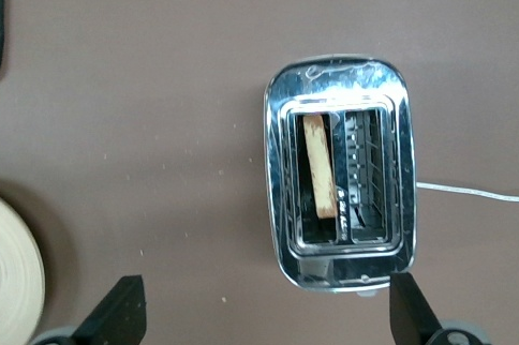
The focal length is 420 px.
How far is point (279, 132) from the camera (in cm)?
42.9
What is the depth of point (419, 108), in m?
0.595
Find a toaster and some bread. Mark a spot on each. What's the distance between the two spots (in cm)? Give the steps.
Toaster: at (340, 177), depth ≈ 43.3 cm
Bread: at (321, 164), depth ≈ 43.7 cm
Difference in the image plane ≈ 2.4 cm
Depth difference = 43.7 − 43.3 = 0.4 cm
Straight-line distance = √(difference in the image plane² + depth difference²) = √(2.4² + 0.4²) = 2.4 cm
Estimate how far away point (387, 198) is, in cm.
44.0
